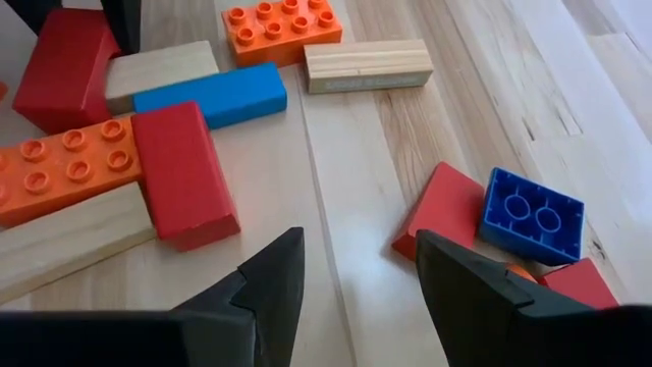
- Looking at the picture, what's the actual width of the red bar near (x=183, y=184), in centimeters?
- 3.2 centimeters.
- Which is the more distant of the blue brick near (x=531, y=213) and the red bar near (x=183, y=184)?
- The blue brick.
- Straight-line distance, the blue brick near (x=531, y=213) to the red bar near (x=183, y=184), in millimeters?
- 162 millimeters.
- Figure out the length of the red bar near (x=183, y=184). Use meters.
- 0.064 meters.
